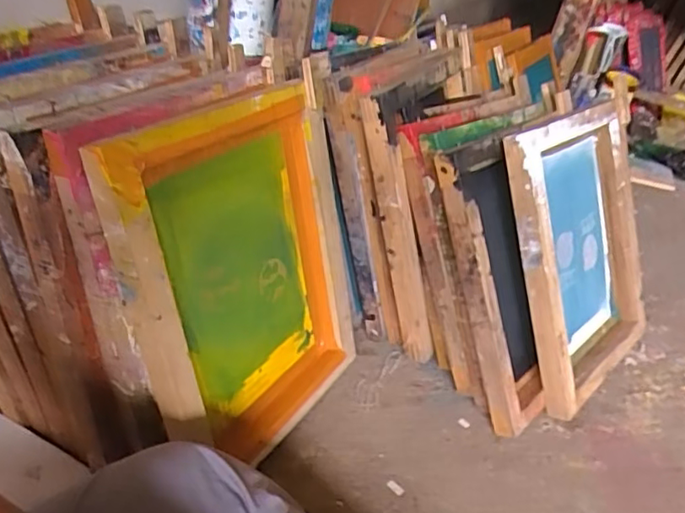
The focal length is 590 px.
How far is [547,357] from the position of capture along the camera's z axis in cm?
96.2

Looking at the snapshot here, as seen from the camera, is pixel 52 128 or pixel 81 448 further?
pixel 81 448

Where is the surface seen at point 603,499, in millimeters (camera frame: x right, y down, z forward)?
(384, 358, 869)

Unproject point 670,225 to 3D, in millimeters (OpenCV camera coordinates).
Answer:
(897, -84, 1617)

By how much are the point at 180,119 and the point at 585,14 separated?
144.2cm

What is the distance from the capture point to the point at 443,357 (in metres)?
1.01

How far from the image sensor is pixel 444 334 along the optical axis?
983 millimetres

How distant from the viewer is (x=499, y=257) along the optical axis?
3.111ft

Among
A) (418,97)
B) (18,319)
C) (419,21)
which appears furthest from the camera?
(419,21)

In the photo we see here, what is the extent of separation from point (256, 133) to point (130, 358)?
0.31m

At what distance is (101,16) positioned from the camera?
0.85m

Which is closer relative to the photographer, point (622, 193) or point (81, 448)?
point (81, 448)

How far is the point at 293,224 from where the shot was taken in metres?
0.88

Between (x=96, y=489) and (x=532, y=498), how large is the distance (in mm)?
604

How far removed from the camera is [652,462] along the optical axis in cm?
94.3

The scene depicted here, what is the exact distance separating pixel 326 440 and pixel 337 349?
154mm

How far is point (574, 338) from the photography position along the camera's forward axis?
3.536ft

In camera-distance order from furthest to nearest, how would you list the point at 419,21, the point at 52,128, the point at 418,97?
1. the point at 419,21
2. the point at 418,97
3. the point at 52,128

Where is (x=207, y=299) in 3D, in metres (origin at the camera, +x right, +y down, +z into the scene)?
(-0.172, 0.054, 0.749)

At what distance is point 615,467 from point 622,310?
0.34 meters

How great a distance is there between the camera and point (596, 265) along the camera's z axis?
1.11 m

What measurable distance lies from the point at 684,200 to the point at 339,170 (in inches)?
51.12

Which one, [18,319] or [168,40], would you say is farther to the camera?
[168,40]
